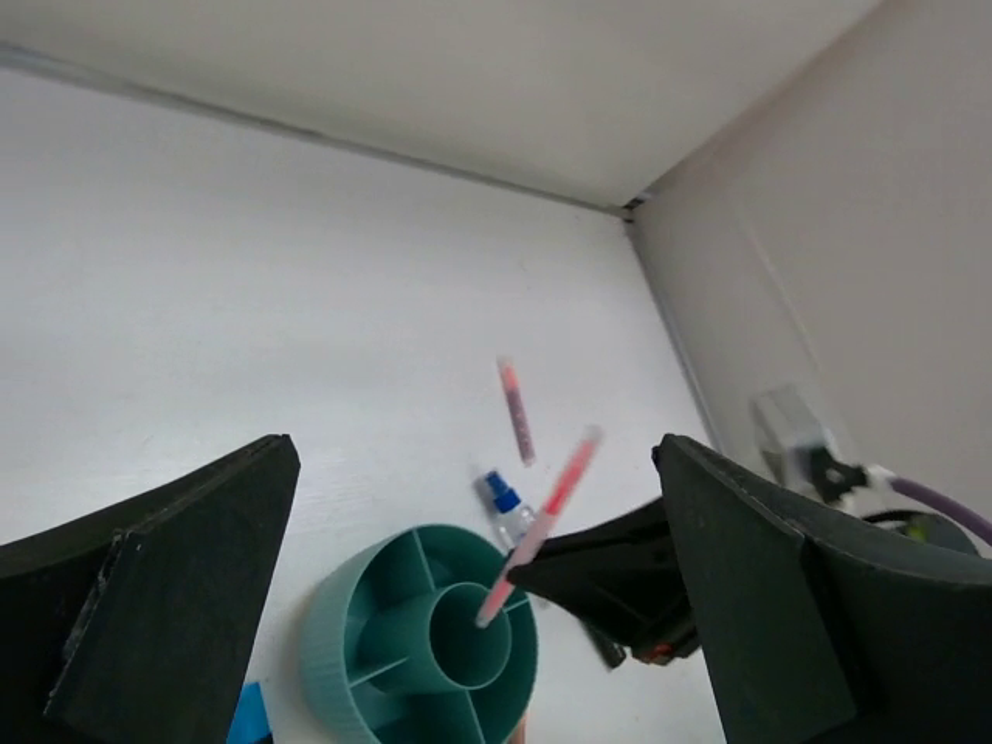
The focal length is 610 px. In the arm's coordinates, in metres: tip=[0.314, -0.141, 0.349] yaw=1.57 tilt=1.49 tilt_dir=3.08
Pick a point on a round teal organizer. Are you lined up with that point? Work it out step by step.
Round teal organizer: at (397, 662)
Where the gripper would land if lowered straight down: (176, 648)
Error right in the image ≈ 0.108 m
Error up in the image ≈ -0.010 m
Image right, in the arm's axes = (cos(yaw), sin(yaw)) = (cos(1.57), sin(1.57)) = (0.001, 1.000)
Image up, in the arm's axes = (-sin(yaw), cos(yaw)) = (-1.000, 0.001)
Move = error right × image right + error up × image up = 0.108 × (0.001, 1.000) + (-0.010) × (-1.000, 0.001) = (0.010, 0.108) m
Goal = tip + move = (0.314, -0.141) + (0.010, 0.108) = (0.324, -0.033) m
Length of the move = √(0.010² + 0.108²) = 0.108 m
Lined up (within 0.02 m)? 0.108 ≥ 0.02, so no
